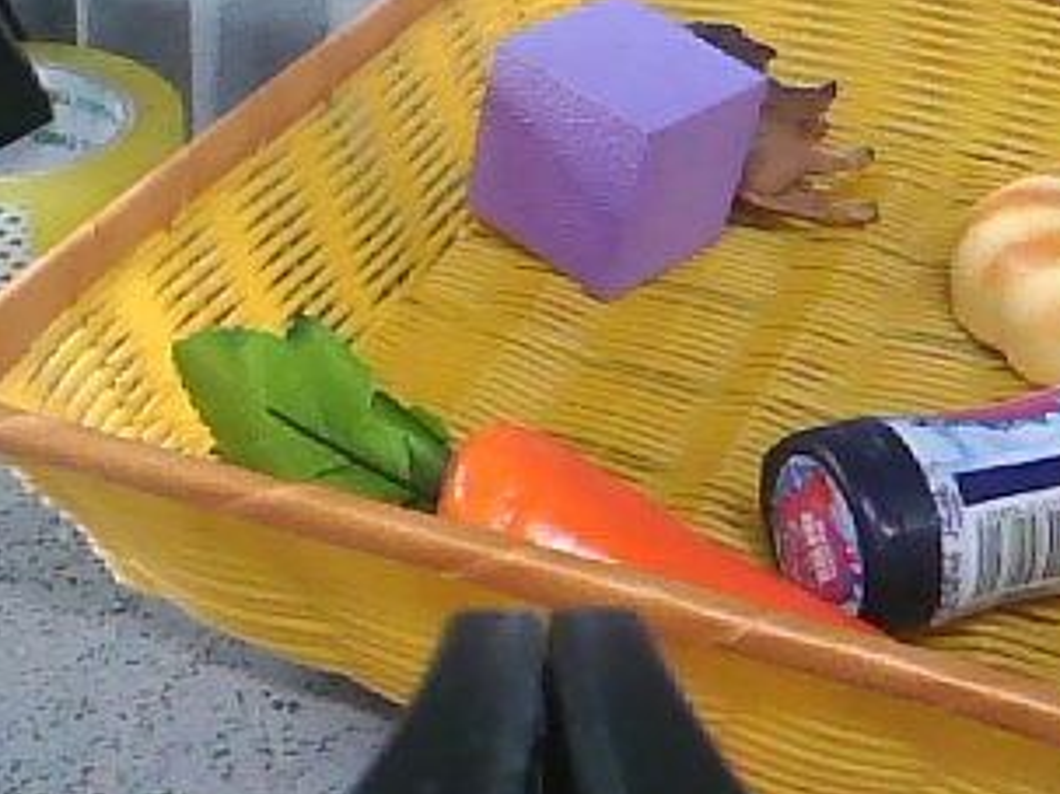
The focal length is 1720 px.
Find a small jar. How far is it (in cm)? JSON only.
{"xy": [914, 522], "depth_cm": 36.4}
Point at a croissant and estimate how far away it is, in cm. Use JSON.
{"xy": [1047, 260], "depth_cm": 47.7}
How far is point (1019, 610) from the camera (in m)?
0.40
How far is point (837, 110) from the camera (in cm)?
61.2
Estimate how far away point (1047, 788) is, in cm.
30.0
